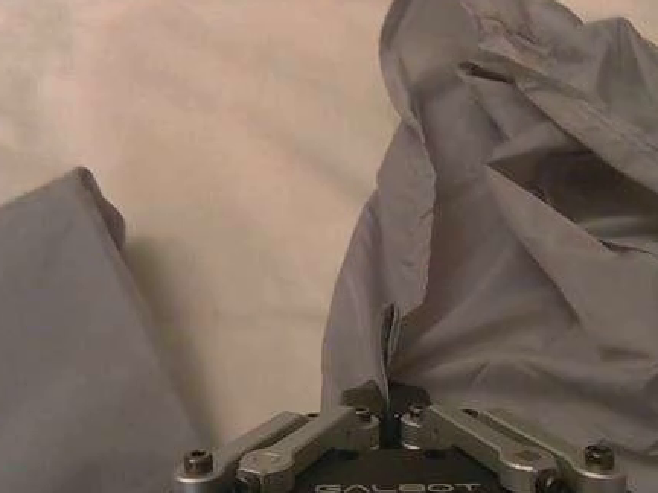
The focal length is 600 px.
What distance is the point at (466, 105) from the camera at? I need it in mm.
298
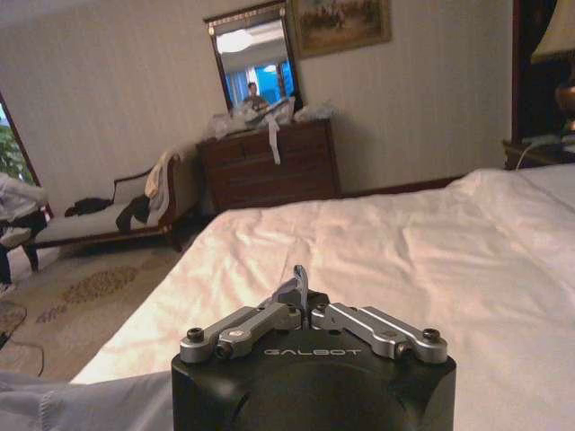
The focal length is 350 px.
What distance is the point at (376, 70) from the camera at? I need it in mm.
3144
